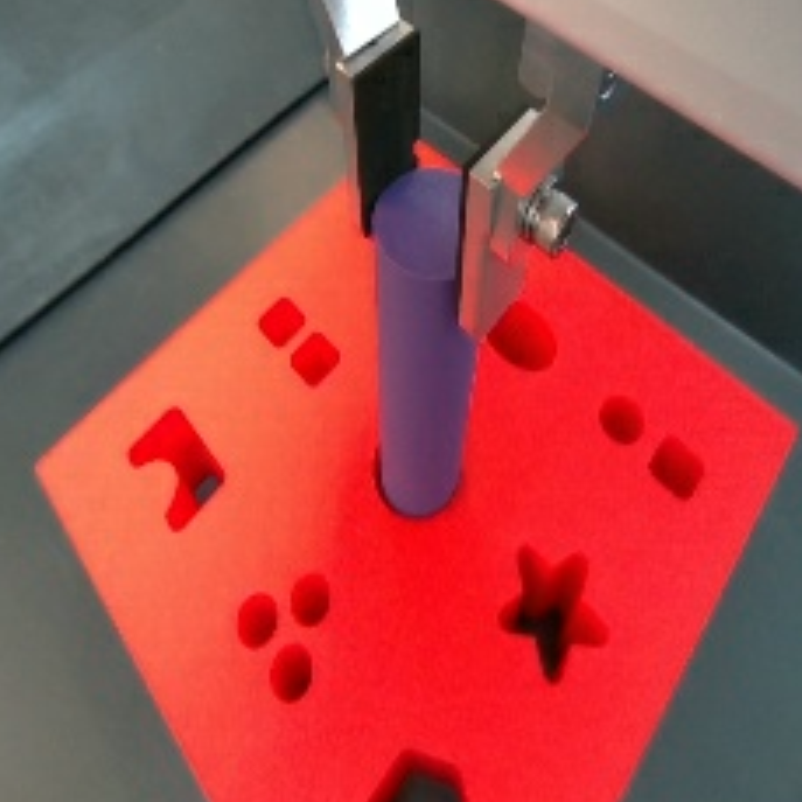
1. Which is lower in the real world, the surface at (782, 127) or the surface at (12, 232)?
The surface at (12, 232).
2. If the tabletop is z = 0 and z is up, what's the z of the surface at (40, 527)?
0.0 centimeters.
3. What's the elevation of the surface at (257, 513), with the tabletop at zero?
4.8 centimeters.
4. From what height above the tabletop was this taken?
24.5 centimeters.
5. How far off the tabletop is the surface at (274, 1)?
4.0 centimeters.
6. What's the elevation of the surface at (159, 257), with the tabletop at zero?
0.0 centimeters.
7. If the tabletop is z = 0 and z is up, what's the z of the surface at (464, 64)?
3.4 centimeters.
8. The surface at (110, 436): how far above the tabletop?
4.8 centimeters.
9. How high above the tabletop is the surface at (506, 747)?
4.8 centimeters.
